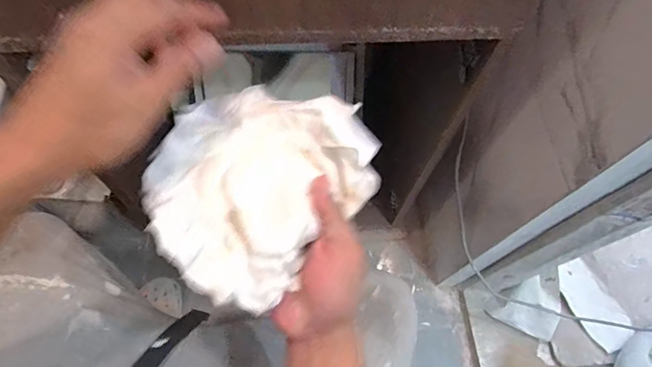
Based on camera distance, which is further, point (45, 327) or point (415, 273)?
point (415, 273)

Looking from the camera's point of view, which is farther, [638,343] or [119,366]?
[638,343]

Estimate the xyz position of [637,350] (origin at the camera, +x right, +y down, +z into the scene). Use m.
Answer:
(0.684, 0.367, 0.928)

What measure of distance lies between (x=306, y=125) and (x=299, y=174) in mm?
42

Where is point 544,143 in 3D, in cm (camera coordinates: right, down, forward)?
(29.0, -5.3, 56.0)

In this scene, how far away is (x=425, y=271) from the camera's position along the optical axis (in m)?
1.036

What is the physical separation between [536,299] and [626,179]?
0.573m

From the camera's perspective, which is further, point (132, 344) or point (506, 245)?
point (506, 245)

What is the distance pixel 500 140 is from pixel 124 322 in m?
0.599

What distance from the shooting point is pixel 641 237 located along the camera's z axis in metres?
1.046

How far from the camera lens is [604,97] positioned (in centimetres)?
44.9

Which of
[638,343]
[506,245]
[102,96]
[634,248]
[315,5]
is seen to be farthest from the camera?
[634,248]

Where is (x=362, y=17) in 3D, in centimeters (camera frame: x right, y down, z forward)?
(3.6, -16.2, 41.2)

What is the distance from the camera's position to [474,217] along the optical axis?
0.799m

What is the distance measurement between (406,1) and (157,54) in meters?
0.241

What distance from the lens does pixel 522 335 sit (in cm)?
95.1

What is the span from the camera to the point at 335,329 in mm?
341

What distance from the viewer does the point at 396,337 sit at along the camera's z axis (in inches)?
19.65

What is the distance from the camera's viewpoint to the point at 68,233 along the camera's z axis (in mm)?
531

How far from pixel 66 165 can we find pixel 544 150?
1.785ft

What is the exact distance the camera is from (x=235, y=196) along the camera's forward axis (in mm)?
333

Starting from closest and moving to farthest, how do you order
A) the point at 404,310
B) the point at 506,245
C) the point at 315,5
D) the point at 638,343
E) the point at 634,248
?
the point at 315,5 → the point at 404,310 → the point at 506,245 → the point at 638,343 → the point at 634,248
